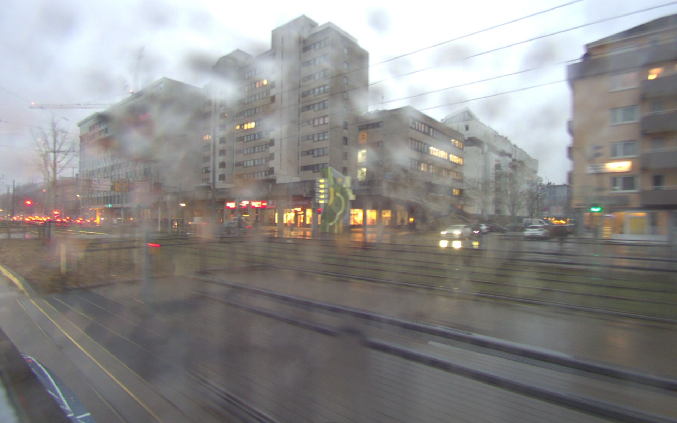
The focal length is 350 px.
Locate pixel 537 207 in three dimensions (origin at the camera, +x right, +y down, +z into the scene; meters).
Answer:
(19.45, -0.31, 33.56)

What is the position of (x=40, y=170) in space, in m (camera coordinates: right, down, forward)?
(-12.91, -1.69, 15.50)

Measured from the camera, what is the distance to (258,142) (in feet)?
247

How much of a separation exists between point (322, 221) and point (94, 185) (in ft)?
113

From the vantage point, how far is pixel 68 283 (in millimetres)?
7235

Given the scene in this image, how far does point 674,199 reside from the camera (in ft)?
83.7

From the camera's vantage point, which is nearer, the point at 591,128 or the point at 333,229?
the point at 591,128

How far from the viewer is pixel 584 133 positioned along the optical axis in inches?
1194

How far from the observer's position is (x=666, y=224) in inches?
1071

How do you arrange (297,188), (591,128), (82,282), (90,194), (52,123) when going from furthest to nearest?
(90,194) → (297,188) → (591,128) → (52,123) → (82,282)

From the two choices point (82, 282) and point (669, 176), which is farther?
point (669, 176)

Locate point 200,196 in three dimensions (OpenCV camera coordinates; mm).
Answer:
(-24631, -2550, 65218)

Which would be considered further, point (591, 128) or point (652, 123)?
point (591, 128)

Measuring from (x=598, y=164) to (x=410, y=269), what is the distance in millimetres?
27759

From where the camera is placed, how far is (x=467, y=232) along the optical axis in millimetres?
34320

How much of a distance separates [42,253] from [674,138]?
39.7 m

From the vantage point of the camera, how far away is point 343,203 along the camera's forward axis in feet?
143

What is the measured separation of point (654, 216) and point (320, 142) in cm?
4688

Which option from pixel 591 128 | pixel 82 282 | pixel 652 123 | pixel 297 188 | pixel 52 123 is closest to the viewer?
pixel 82 282

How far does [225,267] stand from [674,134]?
34.1 m

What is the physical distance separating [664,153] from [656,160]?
62 cm

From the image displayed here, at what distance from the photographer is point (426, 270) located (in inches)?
420

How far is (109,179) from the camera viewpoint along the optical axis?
53.1 m
